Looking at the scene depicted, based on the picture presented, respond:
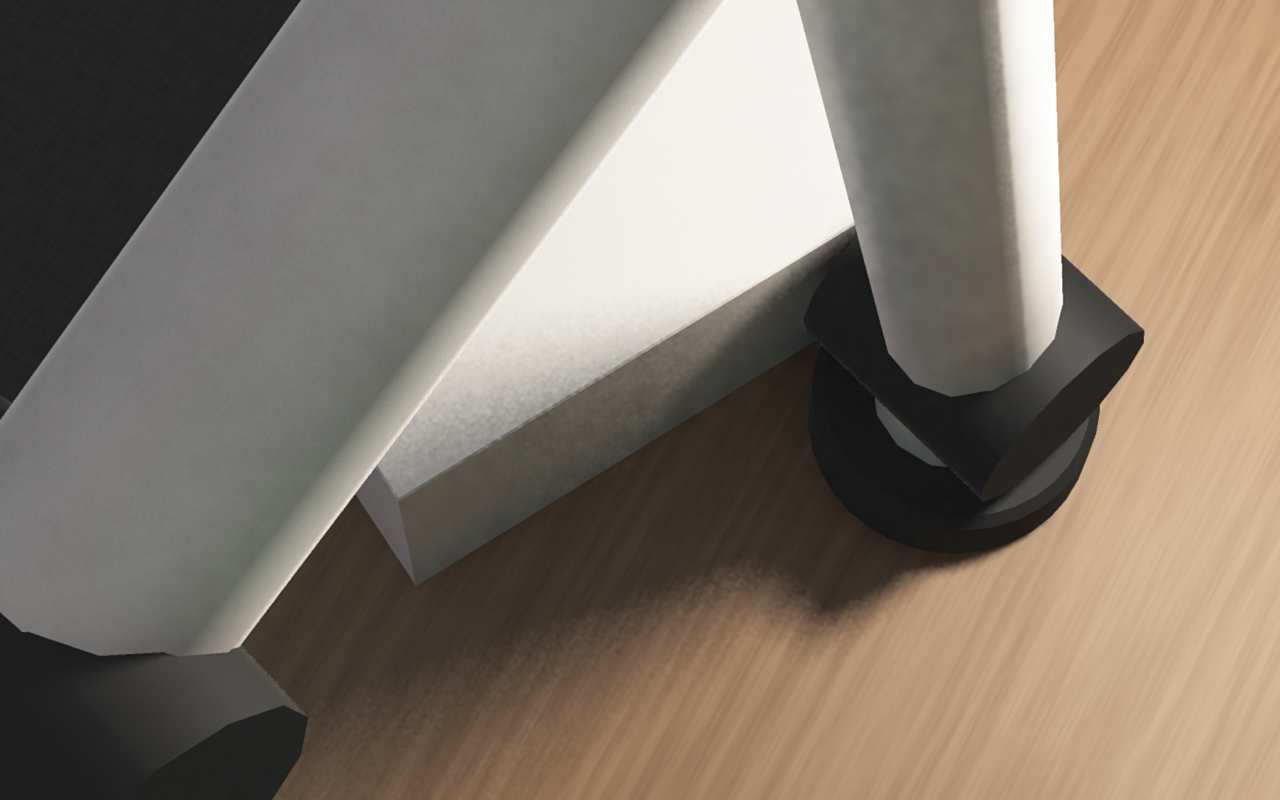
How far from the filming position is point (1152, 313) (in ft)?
3.871

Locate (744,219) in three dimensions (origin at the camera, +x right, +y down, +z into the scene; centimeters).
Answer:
(3.8, -6.6, 108.8)

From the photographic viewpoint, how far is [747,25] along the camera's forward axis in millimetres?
1118

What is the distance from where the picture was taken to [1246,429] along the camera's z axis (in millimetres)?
1162

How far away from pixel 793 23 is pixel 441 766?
308 millimetres

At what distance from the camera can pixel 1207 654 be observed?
1128 millimetres

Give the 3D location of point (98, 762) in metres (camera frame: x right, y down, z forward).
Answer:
(-0.101, 0.067, 0.552)

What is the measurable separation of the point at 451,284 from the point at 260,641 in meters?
0.599

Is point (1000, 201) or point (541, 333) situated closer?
point (1000, 201)

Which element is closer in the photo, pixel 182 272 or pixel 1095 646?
pixel 182 272

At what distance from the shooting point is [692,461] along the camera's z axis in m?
1.156

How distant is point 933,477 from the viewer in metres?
1.117

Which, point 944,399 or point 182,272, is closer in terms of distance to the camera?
point 182,272

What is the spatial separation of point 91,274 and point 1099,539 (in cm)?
96.2

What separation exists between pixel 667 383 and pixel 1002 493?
131 mm

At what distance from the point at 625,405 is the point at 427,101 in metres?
0.575

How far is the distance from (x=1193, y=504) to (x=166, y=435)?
2.204 feet

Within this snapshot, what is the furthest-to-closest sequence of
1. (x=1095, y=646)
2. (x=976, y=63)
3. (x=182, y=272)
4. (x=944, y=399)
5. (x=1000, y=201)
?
(x=1095, y=646) → (x=944, y=399) → (x=1000, y=201) → (x=976, y=63) → (x=182, y=272)

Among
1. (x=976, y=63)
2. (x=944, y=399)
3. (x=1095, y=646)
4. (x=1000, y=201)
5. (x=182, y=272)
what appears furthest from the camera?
(x=1095, y=646)

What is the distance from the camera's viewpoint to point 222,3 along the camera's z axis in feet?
6.588

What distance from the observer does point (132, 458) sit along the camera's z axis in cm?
55.3

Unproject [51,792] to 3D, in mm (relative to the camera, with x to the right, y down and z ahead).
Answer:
(-109, 73, 550)

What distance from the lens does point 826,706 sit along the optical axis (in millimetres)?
1120
